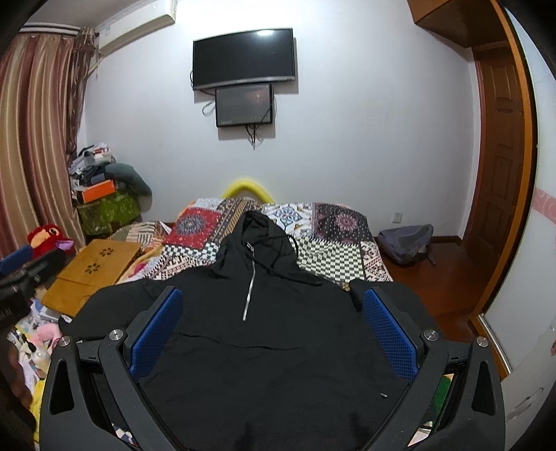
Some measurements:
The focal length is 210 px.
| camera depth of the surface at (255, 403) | 22.6 centimeters |
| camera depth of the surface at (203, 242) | 68.5 centimeters |
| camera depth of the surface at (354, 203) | 158.0 centimeters |
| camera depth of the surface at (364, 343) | 30.4 centimeters |
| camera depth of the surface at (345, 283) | 54.2 centimeters |
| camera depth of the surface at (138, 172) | 157.1 centimeters |
